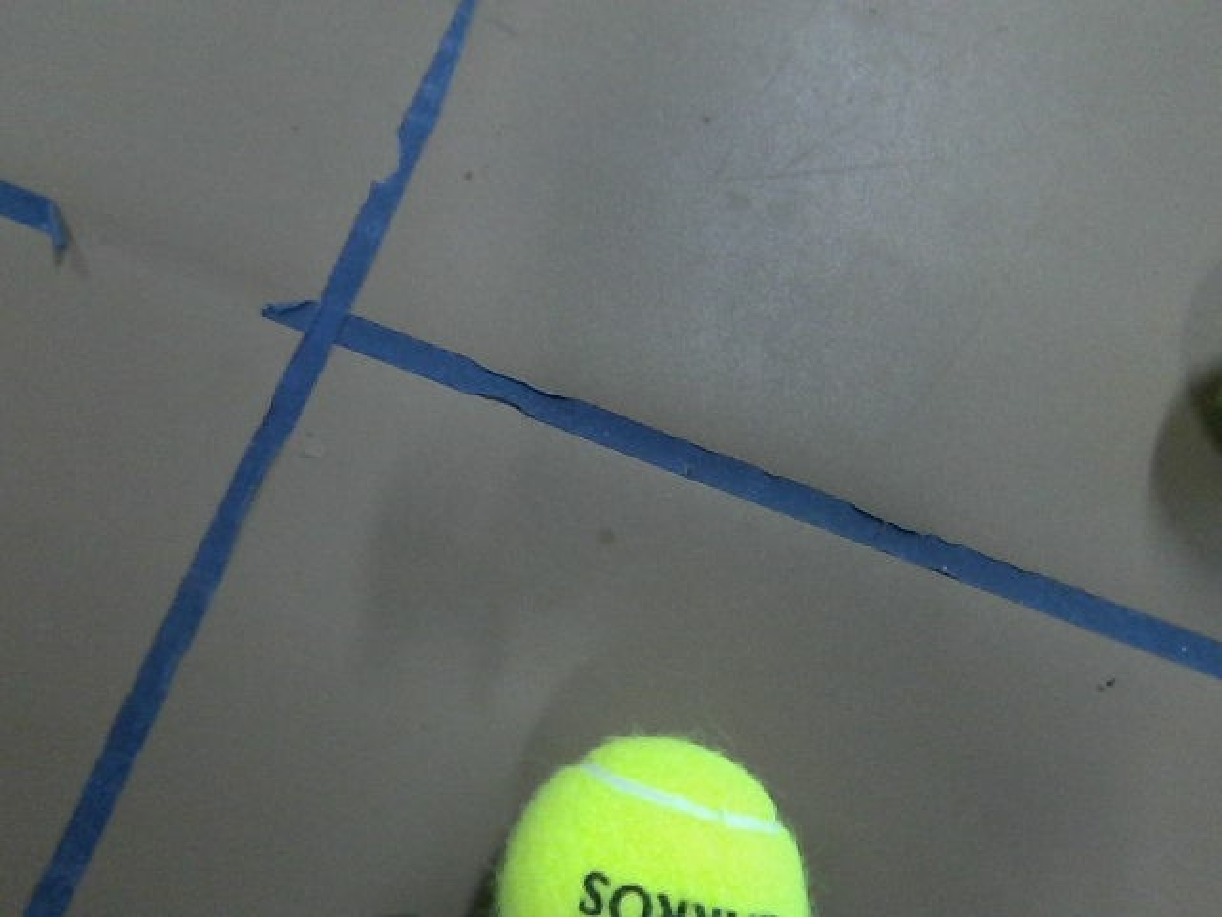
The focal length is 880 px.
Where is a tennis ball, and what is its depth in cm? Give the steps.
Location: (652, 830)
Edges: (516, 826), (783, 826)
Apparent span = 783 - 516 = 267 px
Actual span ≈ 5.9 cm
Depth = focal length * actual span / apparent span = 880 * 5.9 / 267 = 19.4 cm
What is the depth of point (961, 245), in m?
0.266
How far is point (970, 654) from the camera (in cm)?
24.7
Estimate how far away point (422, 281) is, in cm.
26.2
